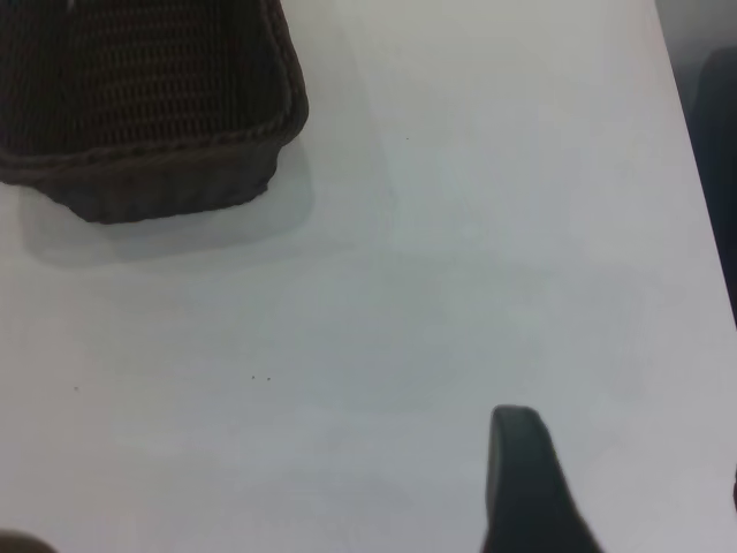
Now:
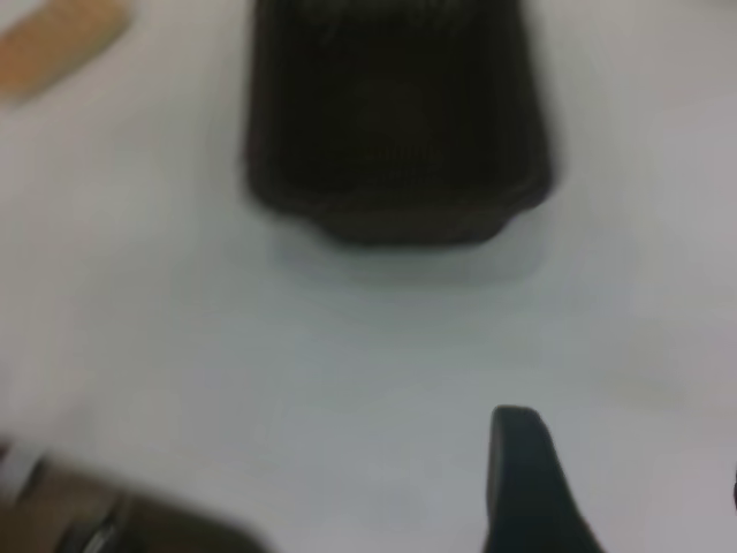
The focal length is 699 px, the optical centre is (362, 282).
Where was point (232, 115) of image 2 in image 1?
out of view
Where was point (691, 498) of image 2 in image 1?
[466, 389]
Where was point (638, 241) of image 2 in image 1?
[393, 175]
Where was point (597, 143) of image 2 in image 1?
[345, 93]
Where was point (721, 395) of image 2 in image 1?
[480, 297]
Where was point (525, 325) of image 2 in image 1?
[301, 264]
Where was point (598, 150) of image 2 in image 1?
[347, 99]
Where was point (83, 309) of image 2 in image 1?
out of view
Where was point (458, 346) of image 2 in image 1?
[239, 293]
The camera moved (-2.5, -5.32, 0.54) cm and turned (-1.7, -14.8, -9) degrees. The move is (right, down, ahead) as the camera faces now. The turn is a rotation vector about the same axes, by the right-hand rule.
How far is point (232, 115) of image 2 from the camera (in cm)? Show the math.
Match in image 1: out of view, so can't triangulate
Depth ≈ 58.4 cm
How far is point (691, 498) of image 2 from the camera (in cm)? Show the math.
Match in image 1: (466, 389)
Lens distortion: small
Corrected for the turn = (466, 389) rotated by (1.7, 14.8, 9) degrees = (642, 406)
Disparity in y = 406 - 498 = -92 px
Pixels from centre = 406 - 282 = 124 px
Depth = (focal length × move down - pixels from centre × move ahead) / disparity = (699 × (-5.32) - 124 × 0.54) / (-92) = (-3718.68 - 66.96) / (-92) = -3785.64 / (-92) = 41.1 cm
